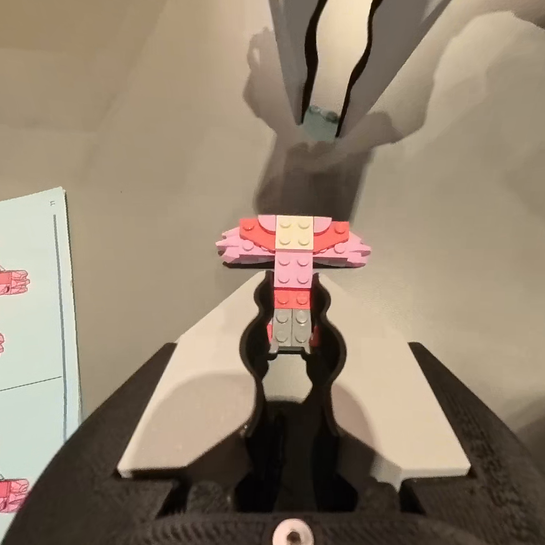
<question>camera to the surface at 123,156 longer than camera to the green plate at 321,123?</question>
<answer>Yep.</answer>
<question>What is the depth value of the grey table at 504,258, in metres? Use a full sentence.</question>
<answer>The depth at the grey table at 504,258 is 0.151 m.</answer>
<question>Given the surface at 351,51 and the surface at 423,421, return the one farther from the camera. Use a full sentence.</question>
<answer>Checking the surface at 351,51 against the surface at 423,421, the farther from the camera turns out to be the surface at 351,51.</answer>
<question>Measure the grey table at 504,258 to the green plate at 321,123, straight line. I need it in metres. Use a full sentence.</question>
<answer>The actual distance between the grey table at 504,258 and the green plate at 321,123 is close to 0.107 m.</answer>
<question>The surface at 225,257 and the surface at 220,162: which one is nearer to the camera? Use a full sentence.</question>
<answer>Comparing the surface at 225,257 and the surface at 220,162, the smaller distance from the camera belongs to the surface at 225,257.</answer>
